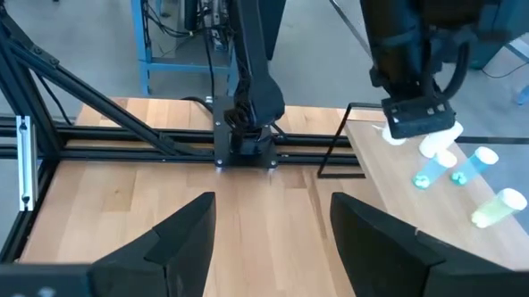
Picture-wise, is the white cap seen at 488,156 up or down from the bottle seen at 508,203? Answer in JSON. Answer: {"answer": "up"}
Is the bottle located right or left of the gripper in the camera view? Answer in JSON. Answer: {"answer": "right"}
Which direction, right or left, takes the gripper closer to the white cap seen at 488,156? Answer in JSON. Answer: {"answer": "right"}
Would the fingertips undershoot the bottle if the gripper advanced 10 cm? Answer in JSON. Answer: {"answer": true}
